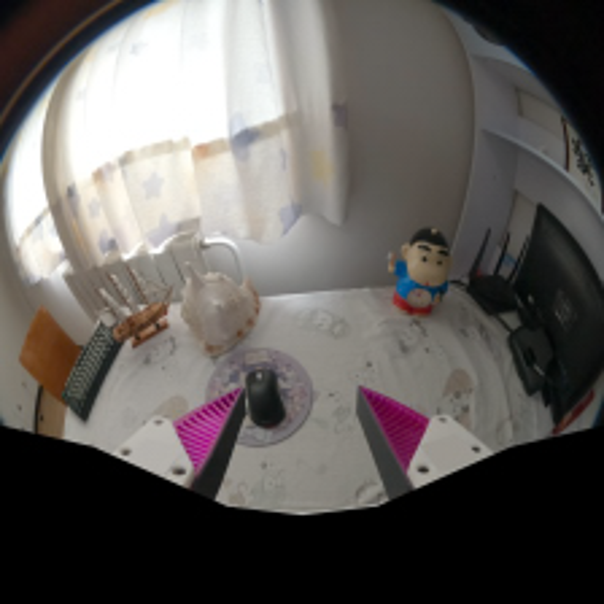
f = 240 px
camera depth of the surface at 103,335 = 19.7 inches
camera range to the surface at 265,195 = 21.7 inches
the surface at 141,260 depth from viewpoint = 27.4 inches
the surface at 276,373 depth value = 19.1 inches
depth of the surface at 457,397 = 16.0 inches
direct distance the surface at 470,219–the surface at 141,260 = 48.1 inches
the surface at 252,314 depth estimate = 23.3 inches
